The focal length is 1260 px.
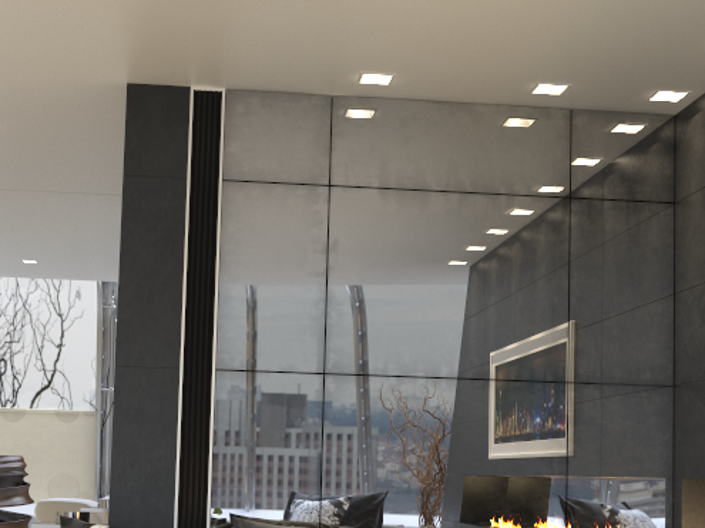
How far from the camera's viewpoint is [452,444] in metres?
5.79

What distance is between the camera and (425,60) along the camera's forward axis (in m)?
5.48

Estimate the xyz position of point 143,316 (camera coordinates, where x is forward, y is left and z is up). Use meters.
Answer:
(5.71, 0.95, -0.24)

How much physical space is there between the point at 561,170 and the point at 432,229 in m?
0.69

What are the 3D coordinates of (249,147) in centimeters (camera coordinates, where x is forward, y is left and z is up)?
(589, 48, 54)

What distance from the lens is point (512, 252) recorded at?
19.6ft

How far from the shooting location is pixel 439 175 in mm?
5984

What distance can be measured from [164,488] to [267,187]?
1461 mm

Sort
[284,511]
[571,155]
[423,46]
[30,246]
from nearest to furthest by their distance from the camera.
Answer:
[423,46] → [284,511] → [571,155] → [30,246]

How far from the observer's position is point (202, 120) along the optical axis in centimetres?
590

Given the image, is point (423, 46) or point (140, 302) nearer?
point (423, 46)

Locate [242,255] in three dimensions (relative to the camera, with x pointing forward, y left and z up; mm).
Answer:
(5806, 504, 37)

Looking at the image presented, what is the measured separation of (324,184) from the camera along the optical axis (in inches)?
233

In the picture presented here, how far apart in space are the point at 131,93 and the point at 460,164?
1563 mm

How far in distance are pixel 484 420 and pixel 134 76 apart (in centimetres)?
224

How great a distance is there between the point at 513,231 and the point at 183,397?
173cm

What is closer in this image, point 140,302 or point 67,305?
point 140,302

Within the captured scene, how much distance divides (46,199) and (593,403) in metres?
4.19

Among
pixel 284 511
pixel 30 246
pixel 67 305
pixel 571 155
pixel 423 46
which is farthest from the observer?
pixel 67 305

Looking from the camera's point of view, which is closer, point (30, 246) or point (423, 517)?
point (423, 517)

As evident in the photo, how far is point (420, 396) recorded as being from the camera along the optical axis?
19.0 ft

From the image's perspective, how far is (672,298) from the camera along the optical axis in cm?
603

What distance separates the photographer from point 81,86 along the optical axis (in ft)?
19.5
